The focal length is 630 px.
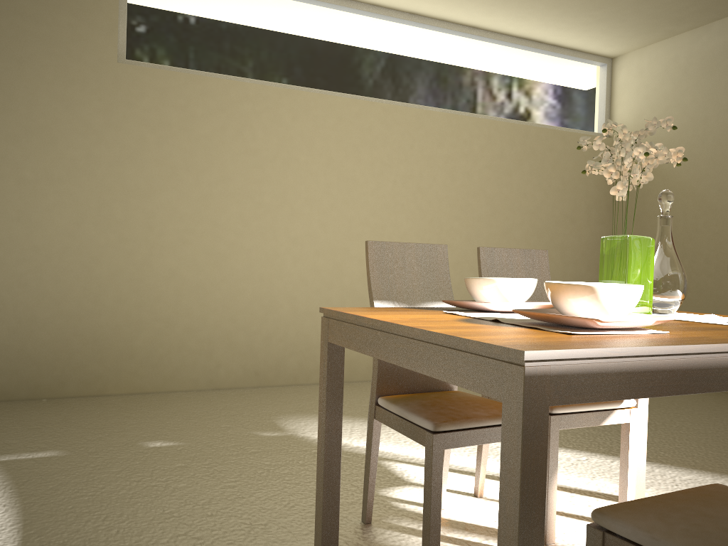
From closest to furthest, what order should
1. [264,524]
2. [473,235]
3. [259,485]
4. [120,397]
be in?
[264,524], [259,485], [120,397], [473,235]

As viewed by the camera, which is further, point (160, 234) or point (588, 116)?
point (588, 116)

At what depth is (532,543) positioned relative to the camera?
1121 millimetres

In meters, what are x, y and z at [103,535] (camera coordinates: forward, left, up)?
(2.10, 0.87, -0.87)

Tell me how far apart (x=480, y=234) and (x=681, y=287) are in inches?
131

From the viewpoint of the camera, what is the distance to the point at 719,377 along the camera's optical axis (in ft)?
4.34

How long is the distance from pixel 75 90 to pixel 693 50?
485 centimetres

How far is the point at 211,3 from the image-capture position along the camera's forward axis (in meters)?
4.51

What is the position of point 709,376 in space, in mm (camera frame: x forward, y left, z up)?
(1309, -717, -215)

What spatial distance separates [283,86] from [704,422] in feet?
12.1

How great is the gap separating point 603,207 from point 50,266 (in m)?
4.74

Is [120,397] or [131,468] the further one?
[120,397]

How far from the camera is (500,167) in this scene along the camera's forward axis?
5471 mm

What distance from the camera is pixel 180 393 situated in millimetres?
4334

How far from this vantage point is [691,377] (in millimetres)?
1286

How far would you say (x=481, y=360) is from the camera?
1222 millimetres

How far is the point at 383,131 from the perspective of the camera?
4.99 metres

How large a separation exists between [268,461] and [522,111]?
13.4 feet

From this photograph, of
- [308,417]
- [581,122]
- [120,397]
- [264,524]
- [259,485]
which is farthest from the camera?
[581,122]

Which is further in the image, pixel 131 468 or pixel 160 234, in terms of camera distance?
pixel 160 234

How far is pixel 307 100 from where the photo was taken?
4715 millimetres

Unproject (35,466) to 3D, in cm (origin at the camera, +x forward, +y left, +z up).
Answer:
(275, 144, -85)

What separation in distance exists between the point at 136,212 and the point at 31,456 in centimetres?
183
